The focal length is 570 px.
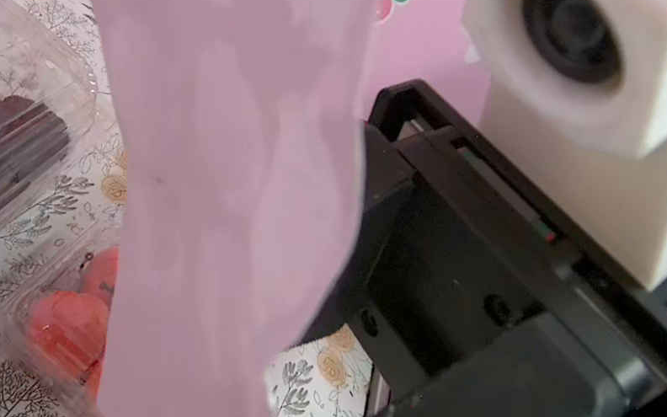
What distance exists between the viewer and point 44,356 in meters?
0.252

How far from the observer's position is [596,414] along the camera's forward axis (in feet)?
0.391

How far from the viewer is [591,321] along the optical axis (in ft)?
0.419

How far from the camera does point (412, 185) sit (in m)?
0.148

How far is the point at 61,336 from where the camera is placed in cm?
25.4

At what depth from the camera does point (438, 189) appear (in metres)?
0.144

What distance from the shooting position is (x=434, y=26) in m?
0.619
